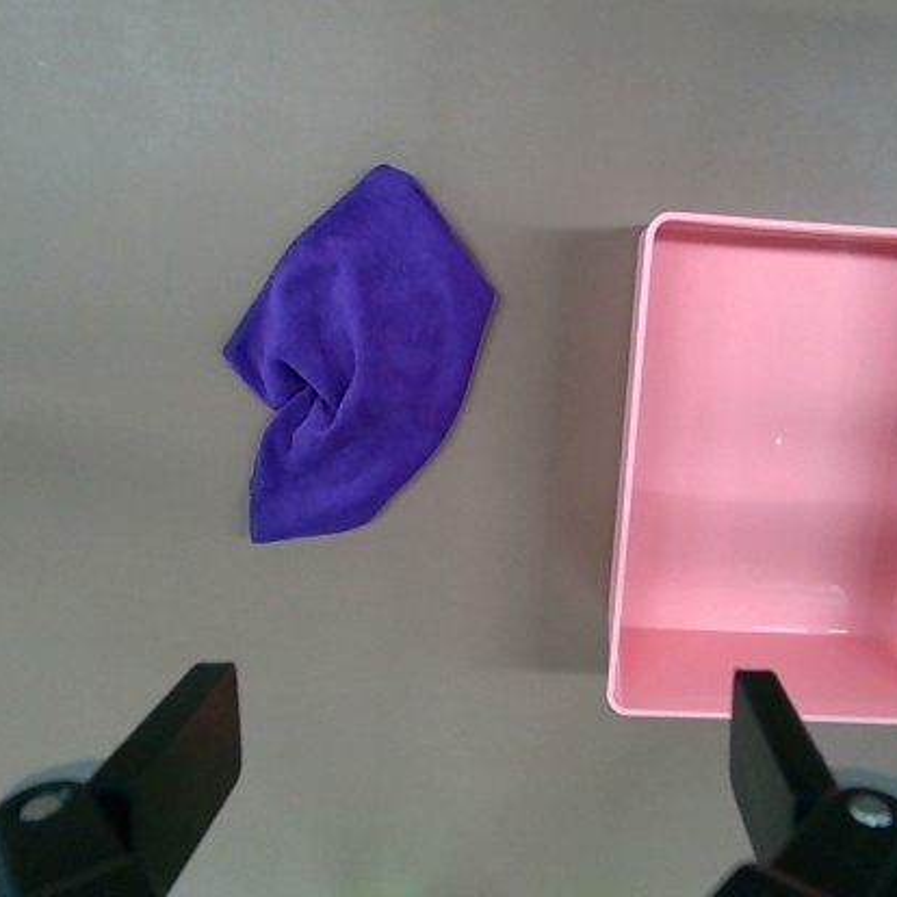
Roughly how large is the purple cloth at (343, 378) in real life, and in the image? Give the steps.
Actual size ≈ 26.3 cm
Opposite edges: (249, 529), (443, 219)
Size in pixels = sqrt((443 - 249)^2 + (529 - 219)^2) = 366 px
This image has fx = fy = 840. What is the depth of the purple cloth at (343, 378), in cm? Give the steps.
Depth = focal length * actual size / size in pixels = 840 * 26.3 / 366 = 60.4 cm
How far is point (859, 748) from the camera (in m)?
0.663
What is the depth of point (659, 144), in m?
0.563
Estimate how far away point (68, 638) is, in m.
0.629
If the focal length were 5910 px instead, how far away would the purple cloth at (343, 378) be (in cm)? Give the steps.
Depth = focal length * actual size / size in pixels = 5910 * 26.3 / 366 = 424.7 cm
